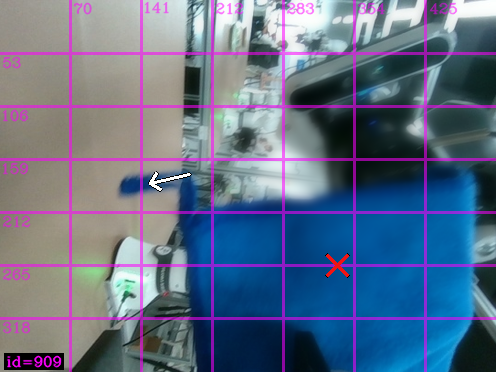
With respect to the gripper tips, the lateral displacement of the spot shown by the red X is 0.05 m to the right.
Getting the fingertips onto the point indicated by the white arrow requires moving 0.02 m to the left, 0.08 m up and 0.00 m back.
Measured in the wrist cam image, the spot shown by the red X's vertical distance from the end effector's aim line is 0.05 m up.
